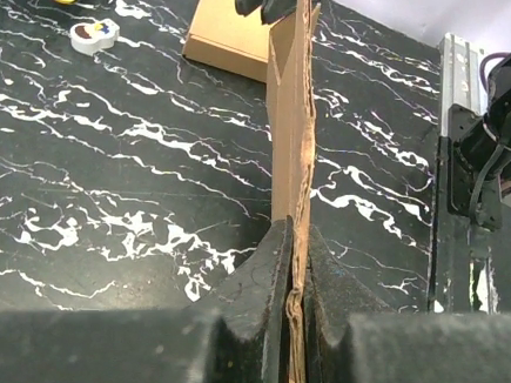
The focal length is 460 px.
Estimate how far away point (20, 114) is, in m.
0.41
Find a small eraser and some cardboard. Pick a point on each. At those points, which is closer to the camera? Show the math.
Small eraser: at (89, 38), depth: about 47.1 cm
Cardboard: at (228, 41), depth: about 52.0 cm
Comparison: 47.1 < 52.0
Closer to the camera: small eraser
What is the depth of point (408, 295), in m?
0.44
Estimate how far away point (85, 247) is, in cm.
35.8
